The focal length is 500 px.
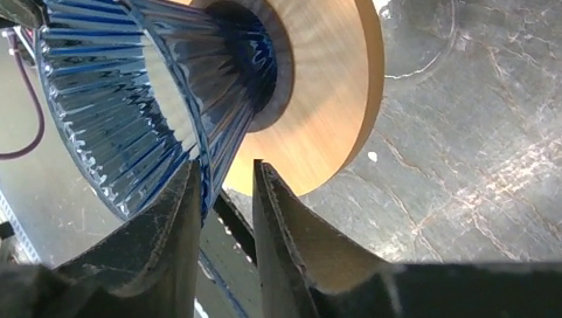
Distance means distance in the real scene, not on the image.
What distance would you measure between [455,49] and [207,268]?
331 millimetres

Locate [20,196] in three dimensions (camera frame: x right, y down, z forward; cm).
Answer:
(-42.4, 6.3, 79.0)

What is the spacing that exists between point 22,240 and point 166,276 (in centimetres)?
89.1

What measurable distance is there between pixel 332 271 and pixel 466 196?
0.267m

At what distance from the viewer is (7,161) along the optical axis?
779mm

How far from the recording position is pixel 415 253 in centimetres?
35.9

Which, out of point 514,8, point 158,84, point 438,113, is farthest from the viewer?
point 438,113

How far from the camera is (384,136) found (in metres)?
0.340

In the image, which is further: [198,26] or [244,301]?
[244,301]

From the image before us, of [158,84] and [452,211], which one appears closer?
[158,84]

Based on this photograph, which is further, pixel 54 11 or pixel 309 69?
pixel 309 69

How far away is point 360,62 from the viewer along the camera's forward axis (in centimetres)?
16.5

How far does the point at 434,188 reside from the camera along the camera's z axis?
1.090 feet

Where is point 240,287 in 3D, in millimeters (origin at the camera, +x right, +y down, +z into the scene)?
(-41, 123, 498)

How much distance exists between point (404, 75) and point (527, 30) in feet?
0.236

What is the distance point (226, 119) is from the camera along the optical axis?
0.159 meters

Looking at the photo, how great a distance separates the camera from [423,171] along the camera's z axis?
332 millimetres

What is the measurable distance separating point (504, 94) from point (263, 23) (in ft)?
0.537

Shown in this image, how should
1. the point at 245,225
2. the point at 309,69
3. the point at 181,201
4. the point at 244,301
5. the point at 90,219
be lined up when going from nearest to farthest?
1. the point at 181,201
2. the point at 309,69
3. the point at 245,225
4. the point at 244,301
5. the point at 90,219

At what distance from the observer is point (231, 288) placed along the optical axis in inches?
19.87

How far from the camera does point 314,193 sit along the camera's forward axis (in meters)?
0.395

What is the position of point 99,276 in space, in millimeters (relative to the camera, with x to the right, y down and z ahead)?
(-25, 16, 69)

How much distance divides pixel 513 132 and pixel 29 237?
77.4 centimetres
